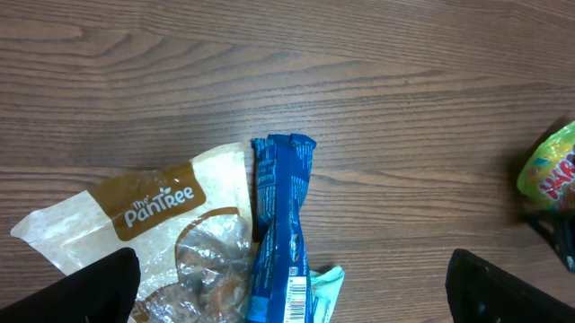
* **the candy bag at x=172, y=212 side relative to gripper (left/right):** Left
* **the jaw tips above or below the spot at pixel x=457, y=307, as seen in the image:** Above
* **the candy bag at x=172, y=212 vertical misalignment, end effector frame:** 6.2 cm down
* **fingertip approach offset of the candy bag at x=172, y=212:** 11.5 cm
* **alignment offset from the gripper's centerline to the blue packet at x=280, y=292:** 0.5 cm left / 10.7 cm down
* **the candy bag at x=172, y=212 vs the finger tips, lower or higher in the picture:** Higher
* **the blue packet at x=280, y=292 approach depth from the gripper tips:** 7.8 cm
